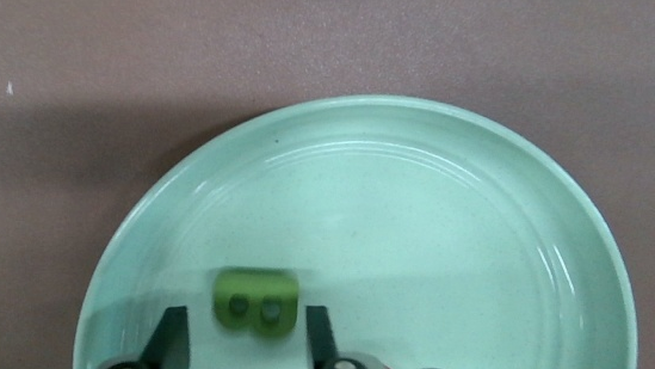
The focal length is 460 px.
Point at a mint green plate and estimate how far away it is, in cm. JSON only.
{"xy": [455, 254], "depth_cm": 17.8}
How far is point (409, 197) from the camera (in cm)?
17.3
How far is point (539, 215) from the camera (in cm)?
16.8
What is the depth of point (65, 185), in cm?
17.0
